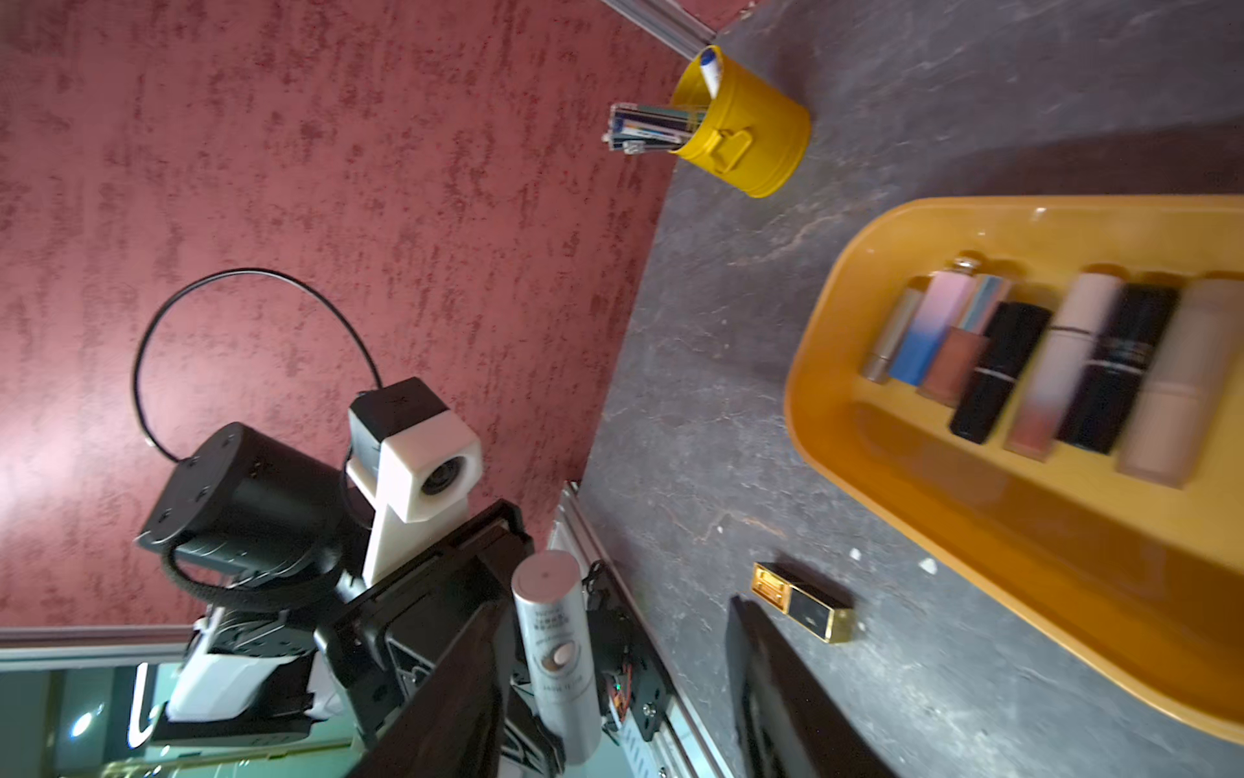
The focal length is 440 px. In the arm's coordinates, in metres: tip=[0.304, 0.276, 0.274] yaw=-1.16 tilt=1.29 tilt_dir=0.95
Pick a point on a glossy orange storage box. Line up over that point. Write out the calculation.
Glossy orange storage box: pixel (1108, 555)
Spot straight below the gripper: (1041, 637)
Offset right in the image ~ 0.015 m
Offset up in the image ~ 0.033 m
Image right, in the arm's axes = (cos(yaw), sin(yaw)) = (cos(-1.16), sin(-1.16)) = (0.399, -0.917)
Image up, in the arm's axes = (-sin(yaw), cos(yaw)) = (0.917, 0.399)
Move = offset right * image right + offset up * image up = 0.015 * (0.399, -0.917) + 0.033 * (0.917, 0.399) = (0.036, -0.001) m
Target = tip + move = (0.304, 0.276) + (0.036, -0.001) = (0.340, 0.275) m
Distance to move = sqrt(0.036**2 + (-0.001)**2) = 0.036 m
Already lined up (within 0.02 m)? 0.036 >= 0.02, so no
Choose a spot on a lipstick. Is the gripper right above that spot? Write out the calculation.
Lipstick: pixel (1077, 325)
Spot straight below the gripper: (1041, 637)
Offset right in the image ~ 0.049 m
Offset up in the image ~ 0.129 m
Image right, in the arm's axes = (cos(yaw), sin(yaw)) = (cos(-1.16), sin(-1.16)) = (0.399, -0.917)
Image up, in the arm's axes = (-sin(yaw), cos(yaw)) = (0.917, 0.399)
Move = offset right * image right + offset up * image up = 0.049 * (0.399, -0.917) + 0.129 * (0.917, 0.399) = (0.138, 0.007) m
Target = tip + move = (0.304, 0.276) + (0.138, 0.007) = (0.442, 0.283) m
Distance to move = sqrt(0.138**2 + 0.007**2) = 0.138 m
Lined up (within 0.02 m)? 0.138 >= 0.02, so no
